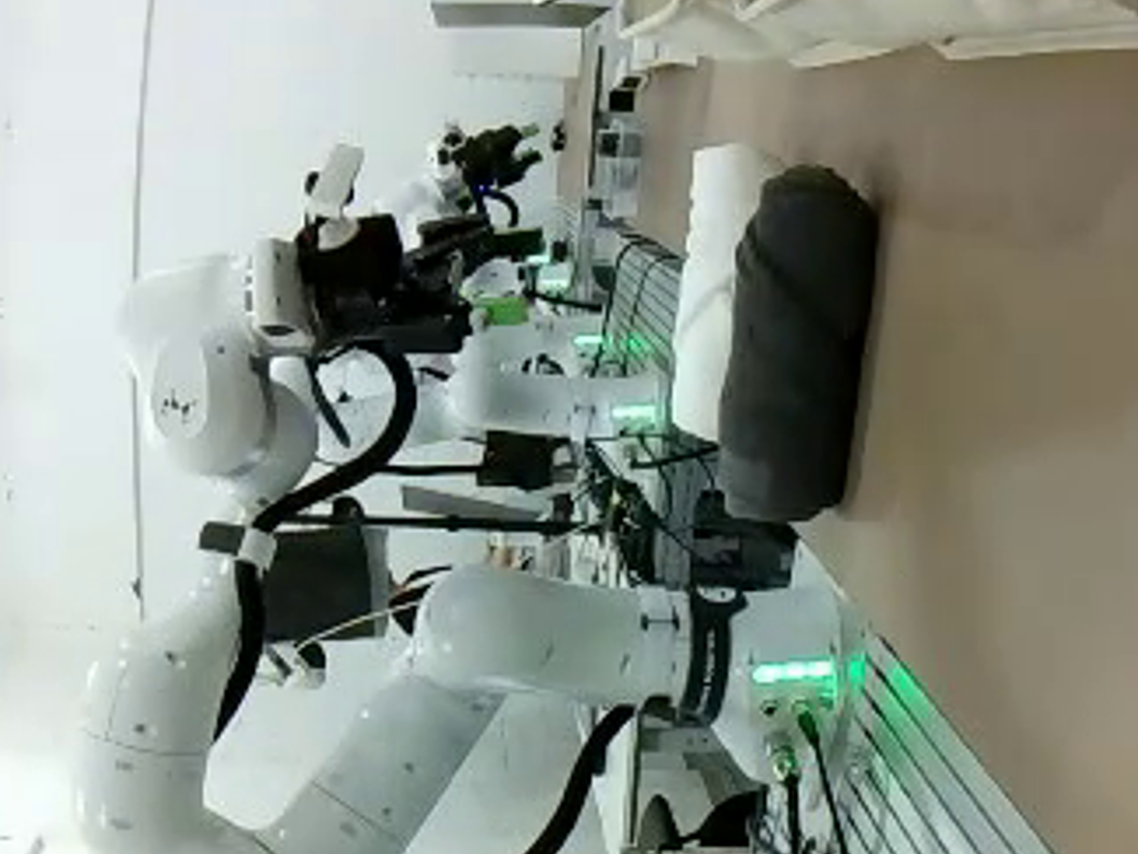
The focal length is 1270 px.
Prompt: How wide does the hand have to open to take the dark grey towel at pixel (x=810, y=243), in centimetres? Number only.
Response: 7.9

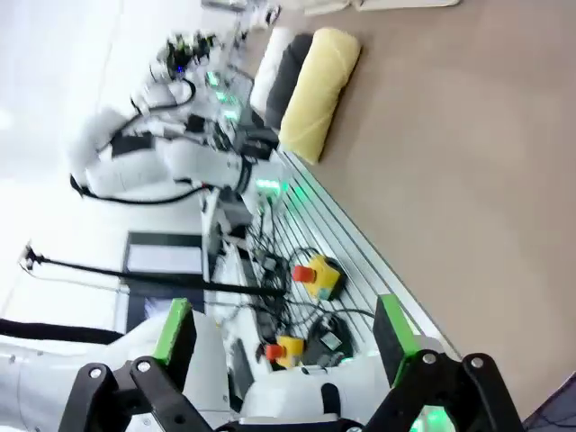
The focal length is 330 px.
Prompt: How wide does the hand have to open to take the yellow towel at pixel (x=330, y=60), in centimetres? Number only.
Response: 7.1

